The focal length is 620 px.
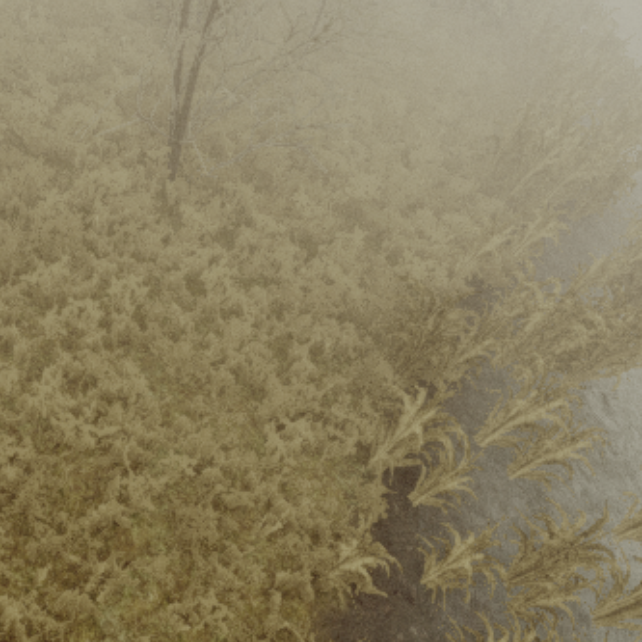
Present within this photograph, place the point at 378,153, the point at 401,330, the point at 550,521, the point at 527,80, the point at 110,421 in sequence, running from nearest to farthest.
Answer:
1. the point at 110,421
2. the point at 550,521
3. the point at 401,330
4. the point at 378,153
5. the point at 527,80

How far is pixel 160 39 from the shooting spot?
38.0 ft

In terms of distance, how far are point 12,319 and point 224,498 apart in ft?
10.3

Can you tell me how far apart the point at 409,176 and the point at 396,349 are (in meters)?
4.56

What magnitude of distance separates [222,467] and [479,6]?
16.6 meters

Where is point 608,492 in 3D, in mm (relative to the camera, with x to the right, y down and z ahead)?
(3813, 2214, 9343)

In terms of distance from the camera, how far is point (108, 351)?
6.97 metres

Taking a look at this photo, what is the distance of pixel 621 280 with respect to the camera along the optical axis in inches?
470

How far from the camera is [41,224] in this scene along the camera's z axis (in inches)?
282

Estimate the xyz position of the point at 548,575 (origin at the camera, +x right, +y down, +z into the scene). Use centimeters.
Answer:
(232, 258, 730)

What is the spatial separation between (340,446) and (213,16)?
5.51 meters

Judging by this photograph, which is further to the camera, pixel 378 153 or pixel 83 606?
pixel 378 153

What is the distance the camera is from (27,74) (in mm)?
9311

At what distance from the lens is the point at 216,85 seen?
6566mm

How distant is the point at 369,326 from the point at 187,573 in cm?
411

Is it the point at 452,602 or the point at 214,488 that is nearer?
the point at 214,488

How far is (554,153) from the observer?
1189 centimetres

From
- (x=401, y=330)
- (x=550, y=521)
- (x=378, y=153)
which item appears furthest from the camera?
(x=378, y=153)

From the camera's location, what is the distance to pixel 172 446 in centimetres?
675

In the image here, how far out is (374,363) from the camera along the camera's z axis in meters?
8.15

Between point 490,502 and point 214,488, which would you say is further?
point 490,502

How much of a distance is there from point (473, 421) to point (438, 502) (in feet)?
5.97

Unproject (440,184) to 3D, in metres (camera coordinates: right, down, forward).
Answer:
(2.34, -2.80, 12.42)
